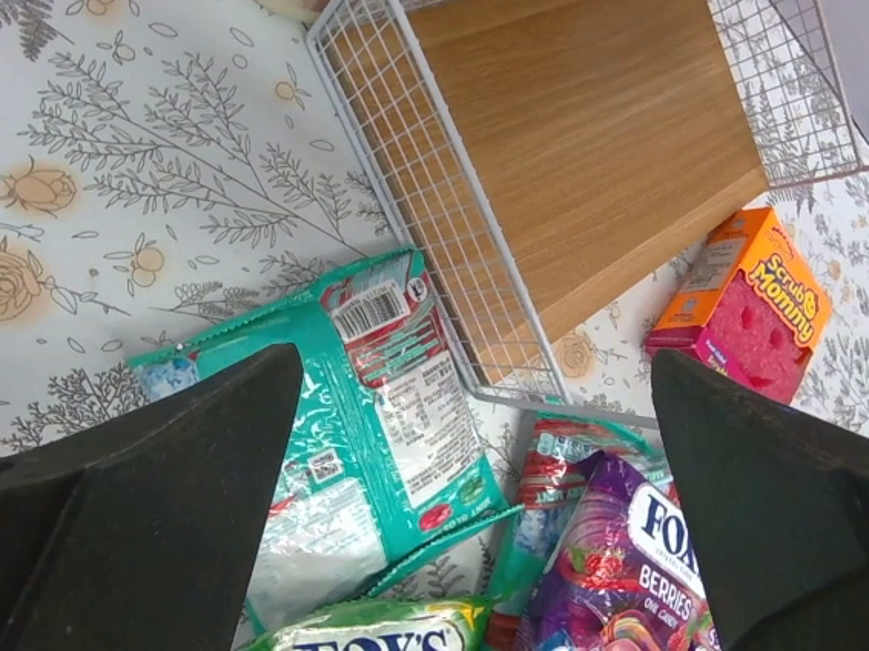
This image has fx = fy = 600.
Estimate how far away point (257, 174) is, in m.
0.271
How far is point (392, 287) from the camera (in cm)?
27.9
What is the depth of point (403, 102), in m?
0.298
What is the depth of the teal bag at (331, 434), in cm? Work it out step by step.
Real size ≈ 13.2 cm
Endpoints: (273, 302), (390, 566)
Apparent size = sqrt((390 - 273)^2 + (566 - 302)^2) = 289 px
Depth = focal length * real size / apparent size = 600 * 13.2 / 289 = 27.4 cm
